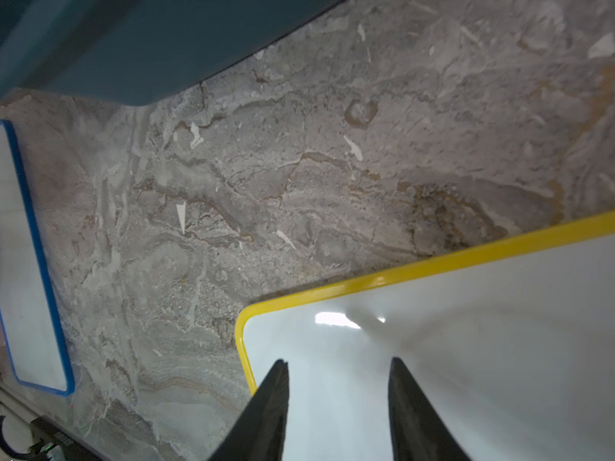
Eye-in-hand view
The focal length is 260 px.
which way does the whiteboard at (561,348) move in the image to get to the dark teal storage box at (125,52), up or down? up
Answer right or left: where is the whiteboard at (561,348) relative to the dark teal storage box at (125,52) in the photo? right
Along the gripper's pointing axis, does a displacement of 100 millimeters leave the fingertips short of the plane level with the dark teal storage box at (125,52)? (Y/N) N
